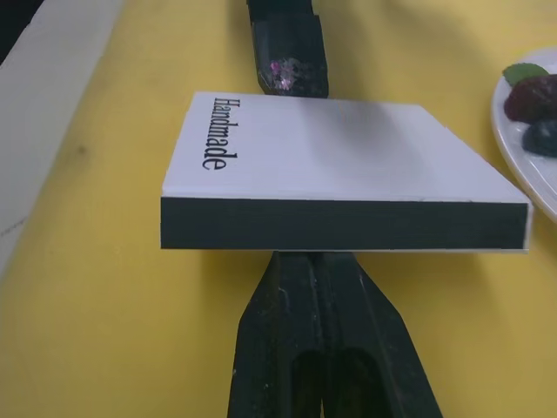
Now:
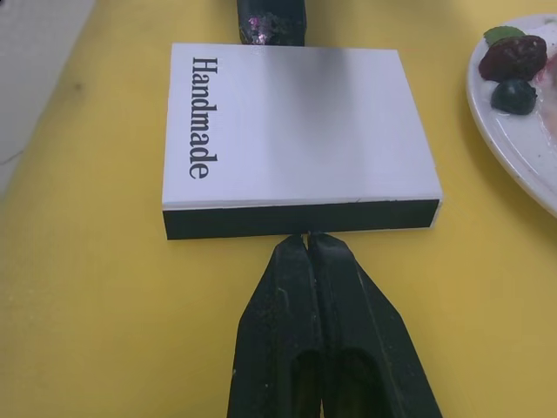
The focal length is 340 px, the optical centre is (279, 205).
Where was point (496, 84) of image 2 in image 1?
[526, 126]
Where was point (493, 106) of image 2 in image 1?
[525, 149]
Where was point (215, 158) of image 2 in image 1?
moved
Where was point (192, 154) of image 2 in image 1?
moved
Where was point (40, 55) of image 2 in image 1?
[43, 116]
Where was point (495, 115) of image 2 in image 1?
[529, 158]
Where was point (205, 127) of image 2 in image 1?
moved
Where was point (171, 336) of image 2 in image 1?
out of view
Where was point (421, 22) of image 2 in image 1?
[433, 60]
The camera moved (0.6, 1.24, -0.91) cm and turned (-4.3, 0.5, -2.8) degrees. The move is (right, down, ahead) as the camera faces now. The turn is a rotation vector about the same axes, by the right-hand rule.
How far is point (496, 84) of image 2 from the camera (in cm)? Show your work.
In image 1: (526, 126)
Lens distortion: small
Corrected for the turn = (526, 126) rotated by (4.3, -0.5, 2.8) degrees = (530, 112)
Disparity in x = 530 - 496 = 34 px
Pixels from centre = 530 - 279 = 251 px
Depth = (focal length × move right - pixels from centre × move ahead) / disparity = (340 × 0.6 - 251 × (-0.91)) / 34 = (204 - (-228.41)) / 34 = 432.41 / 34 = 12.7 cm
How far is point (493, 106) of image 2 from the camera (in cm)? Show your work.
In image 1: (525, 149)
Lens distortion: small
Corrected for the turn = (525, 149) rotated by (4.3, -0.5, 2.8) degrees = (527, 135)
Disparity in x = 527 - 493 = 34 px
Pixels from centre = 527 - 279 = 248 px
Depth = (focal length × move right - pixels from centre × move ahead) / disparity = (340 × 0.6 - 248 × (-0.91)) / 34 = (204 - (-225.68)) / 34 = 429.68 / 34 = 12.6 cm
